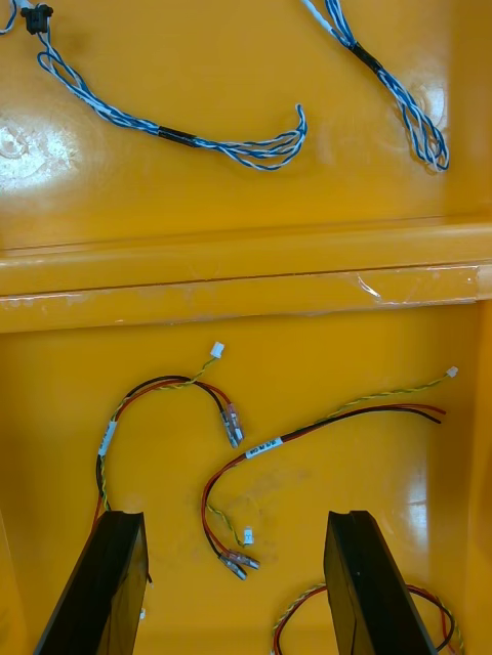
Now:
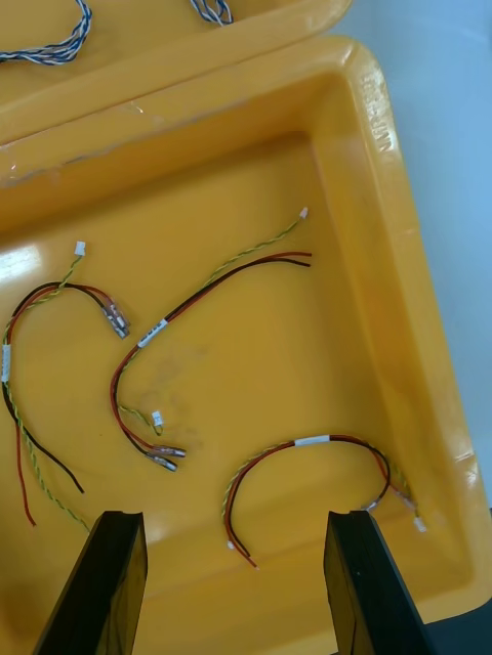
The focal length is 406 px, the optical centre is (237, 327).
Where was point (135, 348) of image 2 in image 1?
[242, 457]
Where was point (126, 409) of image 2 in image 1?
[213, 509]
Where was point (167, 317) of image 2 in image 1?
[283, 437]
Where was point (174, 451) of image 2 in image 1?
[249, 562]
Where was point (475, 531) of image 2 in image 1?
out of view
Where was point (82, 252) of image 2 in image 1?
[218, 354]
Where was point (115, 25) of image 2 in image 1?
[323, 138]
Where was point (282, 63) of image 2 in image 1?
out of view
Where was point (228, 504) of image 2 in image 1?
[283, 620]
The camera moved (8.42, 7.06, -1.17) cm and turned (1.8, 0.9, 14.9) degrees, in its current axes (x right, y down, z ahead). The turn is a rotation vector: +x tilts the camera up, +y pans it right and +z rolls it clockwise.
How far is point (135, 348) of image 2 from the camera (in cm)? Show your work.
Match in image 1: (242, 457)
Lens distortion: small
Without the rotation = (242, 457) rotated by (-1.8, -0.9, -14.9) degrees = (271, 466)
Disparity in x = 271 - 135 = 136 px
Pixels from centre = 271 - 237 = 34 px
Depth = (focal length · move right - pixels from centre · move ahead) / disparity = (406 · 8.42 - 34 · (-1.17)) / 136 = (3418.52 - (-39.78)) / 136 = 3458.3 / 136 = 25.4 cm
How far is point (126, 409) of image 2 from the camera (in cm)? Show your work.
Match in image 1: (213, 509)
Lens distortion: small
Without the rotation = (213, 509) rotated by (-1.8, -0.9, -14.9) degrees = (256, 525)
Disparity in x = 256 - 126 = 130 px
Pixels from centre = 256 - 237 = 19 px
Depth = (focal length · move right - pixels from centre · move ahead) / disparity = (406 · 8.42 - 19 · (-1.17)) / 130 = (3418.52 - (-22.23)) / 130 = 3440.75 / 130 = 26.5 cm
